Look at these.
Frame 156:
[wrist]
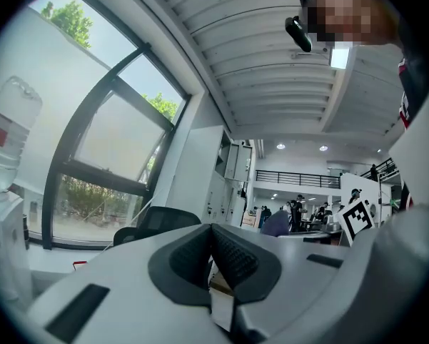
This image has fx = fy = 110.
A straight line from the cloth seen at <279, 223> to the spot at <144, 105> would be 4.9 feet long.
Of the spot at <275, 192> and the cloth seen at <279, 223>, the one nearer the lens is the cloth seen at <279, 223>.
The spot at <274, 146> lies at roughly 23.0 feet from the camera.
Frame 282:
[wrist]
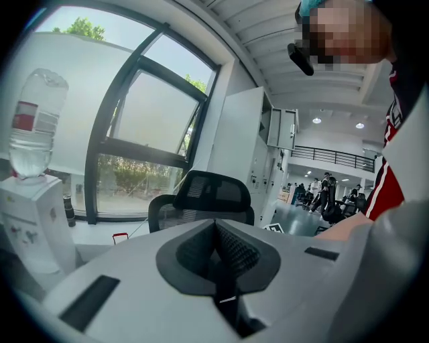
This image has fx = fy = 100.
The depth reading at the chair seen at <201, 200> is 1.4 feet.
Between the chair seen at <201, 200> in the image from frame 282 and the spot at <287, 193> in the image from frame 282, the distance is 19.1 feet.
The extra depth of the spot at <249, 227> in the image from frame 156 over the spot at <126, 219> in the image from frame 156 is 12.6 feet.
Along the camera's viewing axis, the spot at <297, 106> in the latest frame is 5.2 feet out.
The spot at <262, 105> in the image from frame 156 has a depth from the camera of 6.1 feet.
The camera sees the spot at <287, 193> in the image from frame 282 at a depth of 15.2 feet.
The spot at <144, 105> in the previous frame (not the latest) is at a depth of 3.2 feet.
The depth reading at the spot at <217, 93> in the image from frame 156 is 5.2 feet.
